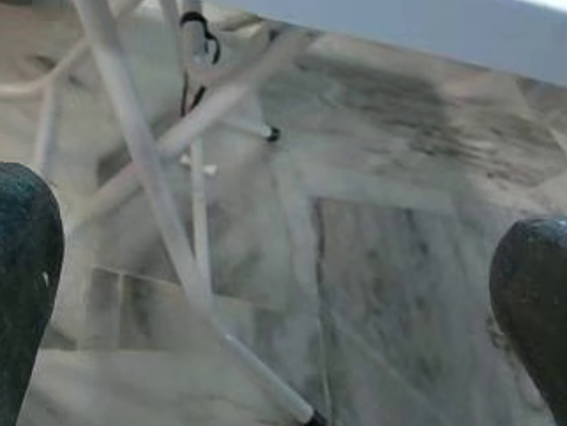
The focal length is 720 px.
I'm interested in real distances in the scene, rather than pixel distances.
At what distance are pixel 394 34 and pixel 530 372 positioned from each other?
245 mm

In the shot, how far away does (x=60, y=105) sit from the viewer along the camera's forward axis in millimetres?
1163

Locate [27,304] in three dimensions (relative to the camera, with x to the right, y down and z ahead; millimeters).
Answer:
(-31, 11, 86)

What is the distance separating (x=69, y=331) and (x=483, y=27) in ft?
2.421

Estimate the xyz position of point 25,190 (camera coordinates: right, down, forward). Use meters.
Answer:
(-0.034, -0.003, 0.092)

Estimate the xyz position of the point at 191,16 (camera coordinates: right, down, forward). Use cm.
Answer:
(-9.9, -21.1, 76.6)

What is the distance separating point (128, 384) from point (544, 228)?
0.871m

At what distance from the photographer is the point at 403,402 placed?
1050 millimetres

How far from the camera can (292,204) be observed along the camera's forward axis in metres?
1.214

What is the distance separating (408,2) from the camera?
31.0 cm

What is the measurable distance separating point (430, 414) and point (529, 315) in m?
1.012

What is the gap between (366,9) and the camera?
0.309 m

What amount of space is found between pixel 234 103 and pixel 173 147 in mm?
79

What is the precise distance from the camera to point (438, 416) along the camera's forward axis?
3.472ft

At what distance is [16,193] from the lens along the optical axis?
9.0 centimetres

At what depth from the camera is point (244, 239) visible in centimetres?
112.4

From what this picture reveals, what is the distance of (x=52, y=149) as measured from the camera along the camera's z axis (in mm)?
1098
